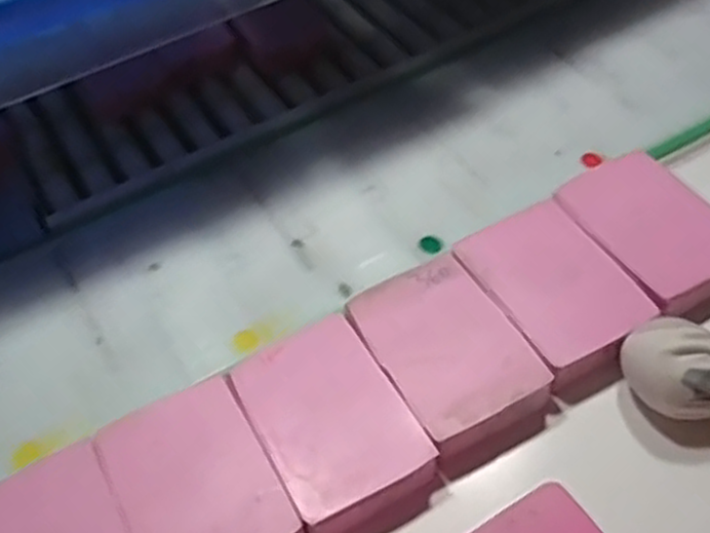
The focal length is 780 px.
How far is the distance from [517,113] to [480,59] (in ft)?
0.177

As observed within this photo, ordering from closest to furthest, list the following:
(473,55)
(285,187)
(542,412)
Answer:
1. (542,412)
2. (285,187)
3. (473,55)

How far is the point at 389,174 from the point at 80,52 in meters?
0.155

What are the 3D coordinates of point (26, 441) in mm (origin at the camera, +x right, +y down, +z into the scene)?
(-129, 68, 304)

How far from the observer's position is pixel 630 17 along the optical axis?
45.9 centimetres

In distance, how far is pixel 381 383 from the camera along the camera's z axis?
30.1 cm

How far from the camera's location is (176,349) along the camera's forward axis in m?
0.329

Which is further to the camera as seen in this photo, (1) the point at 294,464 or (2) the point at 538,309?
(2) the point at 538,309

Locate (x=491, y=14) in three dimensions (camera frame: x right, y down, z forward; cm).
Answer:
(8.4, -15.4, 47.8)

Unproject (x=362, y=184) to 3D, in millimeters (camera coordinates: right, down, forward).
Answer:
(4, -40, 383)

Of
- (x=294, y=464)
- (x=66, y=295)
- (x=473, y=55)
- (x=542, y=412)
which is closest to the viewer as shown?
(x=294, y=464)

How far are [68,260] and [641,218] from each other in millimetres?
260

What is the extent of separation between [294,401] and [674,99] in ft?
0.863

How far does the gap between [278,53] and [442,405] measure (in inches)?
10.09

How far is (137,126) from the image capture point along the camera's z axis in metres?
0.432

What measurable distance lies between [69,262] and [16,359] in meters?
0.055

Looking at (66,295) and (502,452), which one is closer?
(502,452)

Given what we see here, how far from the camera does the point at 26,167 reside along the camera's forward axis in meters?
0.417

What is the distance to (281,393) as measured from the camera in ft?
0.985

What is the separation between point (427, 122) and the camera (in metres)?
0.409

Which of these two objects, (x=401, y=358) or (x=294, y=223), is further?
(x=294, y=223)

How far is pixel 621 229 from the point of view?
1.117ft

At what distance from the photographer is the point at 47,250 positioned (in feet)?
1.213
